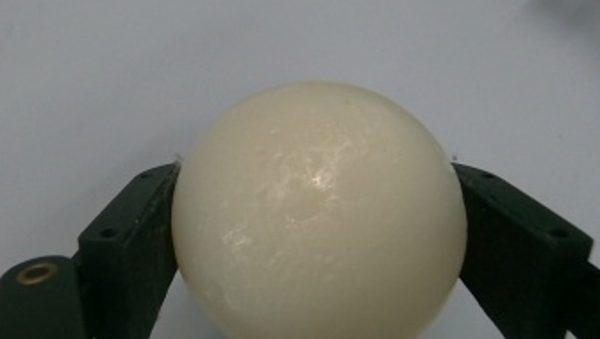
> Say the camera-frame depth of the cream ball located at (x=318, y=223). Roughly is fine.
7cm
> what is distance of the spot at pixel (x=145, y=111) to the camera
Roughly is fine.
16cm
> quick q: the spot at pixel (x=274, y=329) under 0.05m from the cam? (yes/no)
no
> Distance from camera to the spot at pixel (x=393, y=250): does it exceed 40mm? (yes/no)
yes
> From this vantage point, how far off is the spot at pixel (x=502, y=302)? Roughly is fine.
8cm
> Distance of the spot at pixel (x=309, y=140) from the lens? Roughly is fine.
8cm
